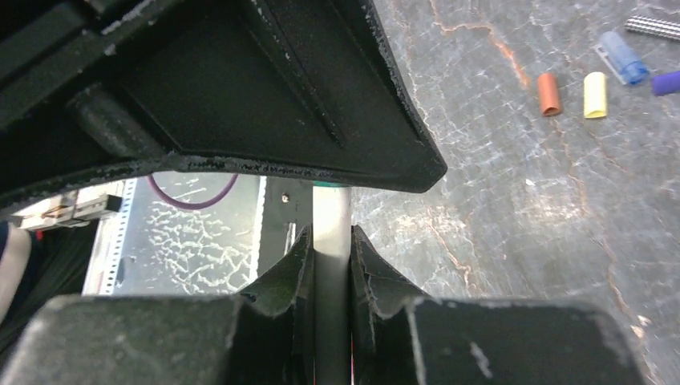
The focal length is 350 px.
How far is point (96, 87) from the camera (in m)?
0.064
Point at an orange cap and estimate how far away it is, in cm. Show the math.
Location: (548, 95)
Opposite edges: (544, 73), (552, 115)
Size in pixels = sqrt((552 - 544)^2 + (115 - 73)^2) = 43 px
Actual size ≈ 3.4 cm
Depth = focal length * actual size / size in pixels = 350 * 3.4 / 43 = 27.7 cm
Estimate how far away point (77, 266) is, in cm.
73.4
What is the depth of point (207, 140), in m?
0.078
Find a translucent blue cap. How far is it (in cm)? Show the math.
Location: (619, 56)
Opposite edges: (602, 34), (640, 82)
Size in pixels = sqrt((640 - 602)^2 + (82 - 34)^2) = 61 px
Actual size ≈ 4.4 cm
Depth = focal length * actual size / size in pixels = 350 * 4.4 / 61 = 25.2 cm
